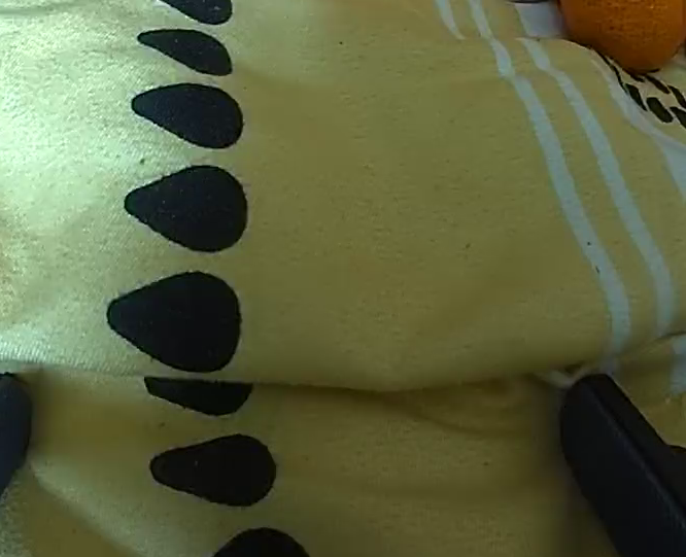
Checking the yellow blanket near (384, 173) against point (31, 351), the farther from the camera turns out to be the yellow blanket near (384, 173).
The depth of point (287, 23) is 0.129 m.
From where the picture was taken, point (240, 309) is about 0.089 m away.
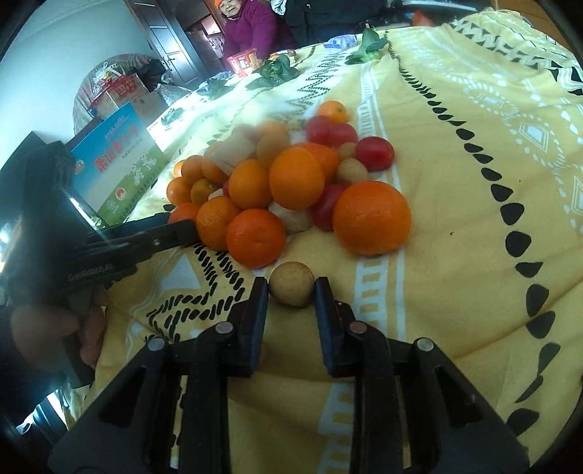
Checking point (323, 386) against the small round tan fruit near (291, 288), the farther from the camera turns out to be the small round tan fruit near (291, 288).
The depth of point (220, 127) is 0.345 m.
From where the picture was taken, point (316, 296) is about 0.104 m away.
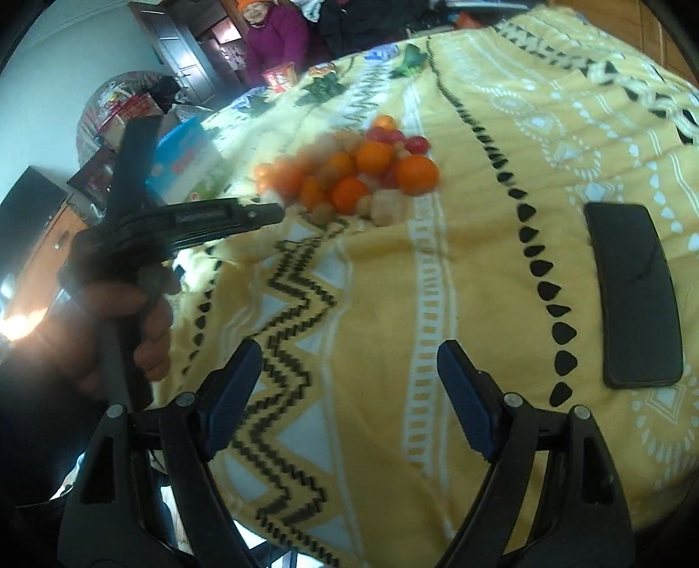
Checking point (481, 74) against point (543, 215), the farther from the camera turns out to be point (481, 74).
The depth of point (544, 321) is 0.135 m.
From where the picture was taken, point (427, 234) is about 0.196 m away.
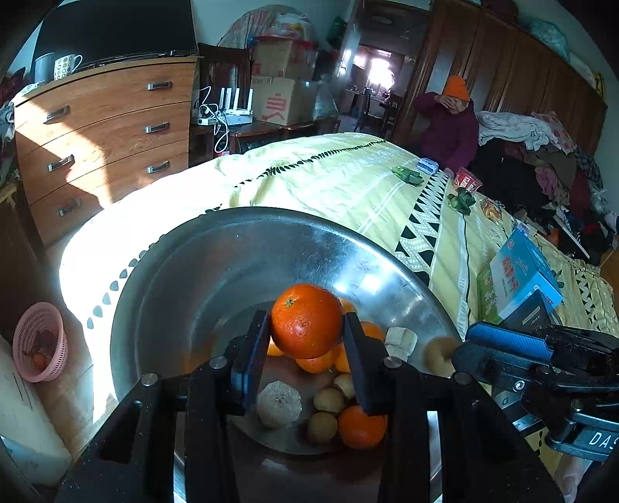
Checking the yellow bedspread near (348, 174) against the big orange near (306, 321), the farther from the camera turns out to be the yellow bedspread.
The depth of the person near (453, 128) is 1.151 m.
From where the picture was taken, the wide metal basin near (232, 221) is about 0.205 m away.
